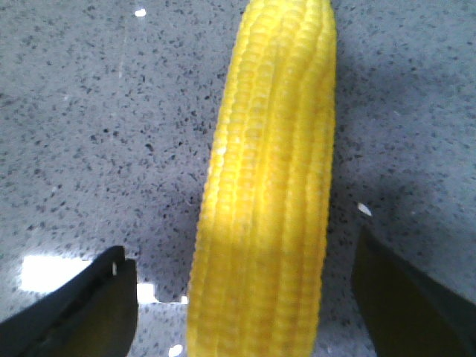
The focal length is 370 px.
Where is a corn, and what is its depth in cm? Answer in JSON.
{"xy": [255, 284], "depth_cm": 12.8}
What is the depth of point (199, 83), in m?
0.182
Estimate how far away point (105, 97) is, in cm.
18.1
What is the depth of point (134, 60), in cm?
18.3
